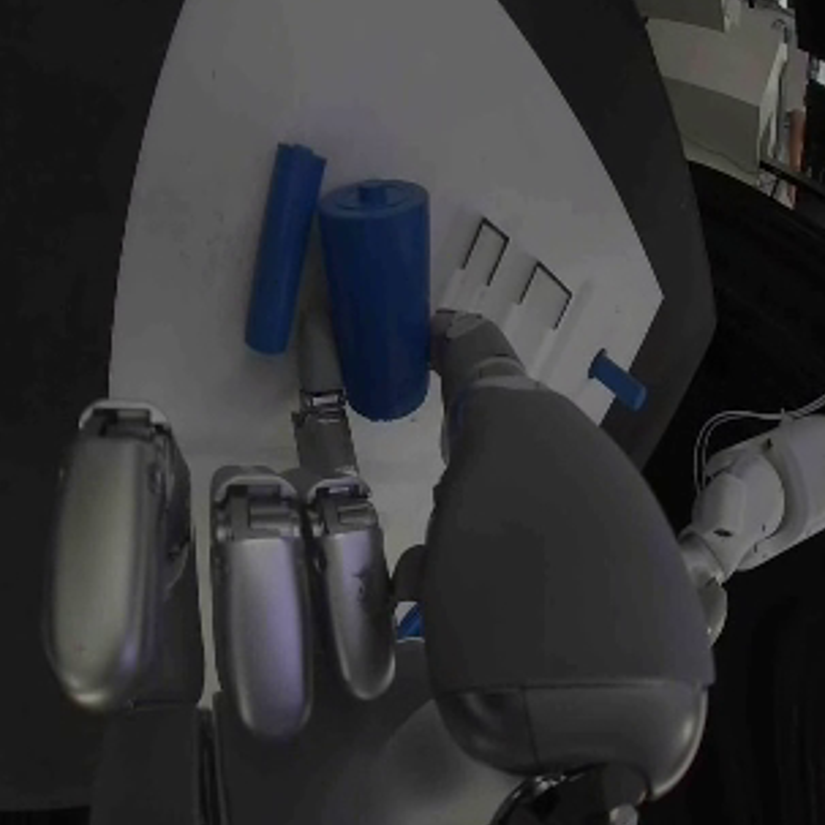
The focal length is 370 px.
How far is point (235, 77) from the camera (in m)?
0.080
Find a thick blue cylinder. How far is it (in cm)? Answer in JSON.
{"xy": [379, 230], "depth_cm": 9.3}
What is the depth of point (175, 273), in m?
0.097
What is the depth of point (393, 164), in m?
0.118
